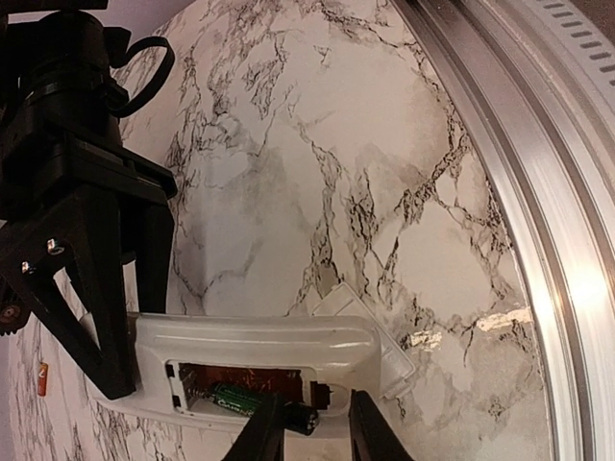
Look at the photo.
Query: Camera-to-pixel column 478, row 47 range?
Result: 16.2 centimeters
Query: Camera-to-pixel column 443, row 395 range?
Result: 12.3 centimeters
Query: Camera-to-pixel column 555, row 77 range?
Result: 13.4 centimeters
Query: Camera-to-pixel column 99, row 171 range?
Result: 10.0 centimeters
Query: Camera-to-pixel column 377, row 128 range?
Result: 17.6 centimeters
